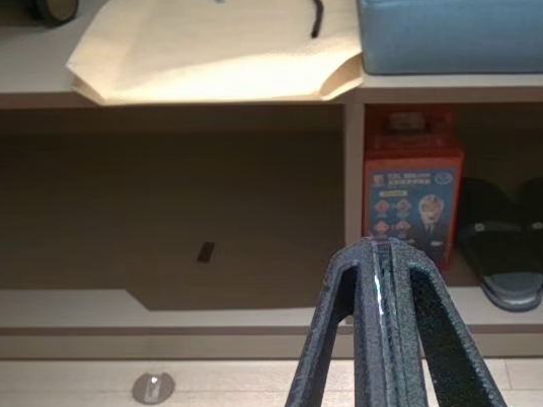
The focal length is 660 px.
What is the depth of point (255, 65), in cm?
65.8
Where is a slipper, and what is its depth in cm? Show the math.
Position in the image: (488, 233)
Edges: (464, 256), (523, 234)
Span in the image = √((523 − 464)² + (256 − 234)²) = 63 px
Physical span ≈ 9.5 cm
Distance from the camera = focal length × physical span / span in the image = 660 × 9.5 / 63 = 99.5 cm
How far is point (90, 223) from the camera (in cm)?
106.9
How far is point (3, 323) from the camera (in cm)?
91.7
